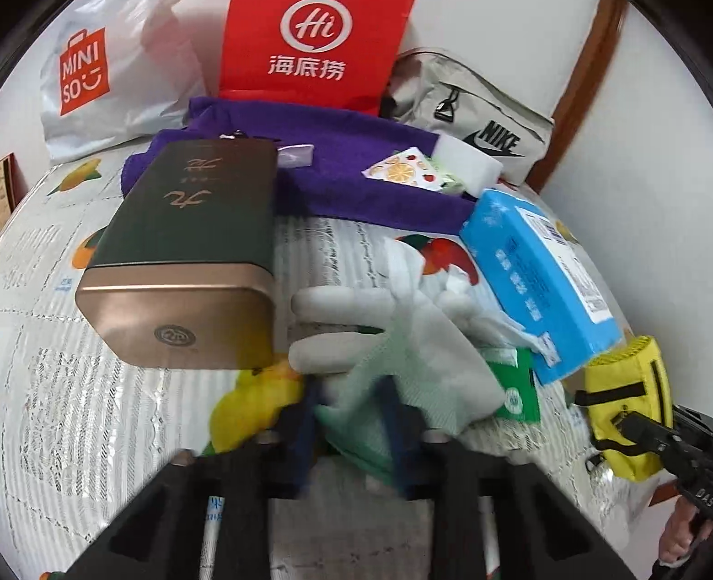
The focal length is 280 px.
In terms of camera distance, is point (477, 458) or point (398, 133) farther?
point (398, 133)

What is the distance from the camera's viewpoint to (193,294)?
78 millimetres

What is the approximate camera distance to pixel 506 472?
5.9 centimetres

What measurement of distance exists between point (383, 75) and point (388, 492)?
1.413 feet

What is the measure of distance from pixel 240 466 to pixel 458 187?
294mm

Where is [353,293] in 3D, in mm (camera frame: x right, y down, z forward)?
(-2, 2, 147)

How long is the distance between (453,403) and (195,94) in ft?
1.380

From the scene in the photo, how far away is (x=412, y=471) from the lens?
0.214 feet

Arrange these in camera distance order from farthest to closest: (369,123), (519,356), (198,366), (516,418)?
1. (369,123)
2. (519,356)
3. (516,418)
4. (198,366)

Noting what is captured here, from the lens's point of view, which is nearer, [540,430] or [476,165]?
[540,430]

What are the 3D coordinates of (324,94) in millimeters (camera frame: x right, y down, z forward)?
(-40, -261, 308)

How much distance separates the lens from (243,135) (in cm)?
27.2

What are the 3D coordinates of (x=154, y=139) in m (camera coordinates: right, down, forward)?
(-0.164, -0.129, 0.163)

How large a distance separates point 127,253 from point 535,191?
832mm

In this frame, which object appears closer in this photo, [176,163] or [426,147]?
[176,163]

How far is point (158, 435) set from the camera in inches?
3.49

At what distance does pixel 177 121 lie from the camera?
0.814 feet

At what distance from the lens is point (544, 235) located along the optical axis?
0.615 feet

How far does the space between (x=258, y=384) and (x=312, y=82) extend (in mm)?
359

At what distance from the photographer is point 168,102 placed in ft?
0.724

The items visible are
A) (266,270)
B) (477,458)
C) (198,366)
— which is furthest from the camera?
(198,366)

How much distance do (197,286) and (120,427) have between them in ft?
0.283

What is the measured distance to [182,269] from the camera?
0.254ft
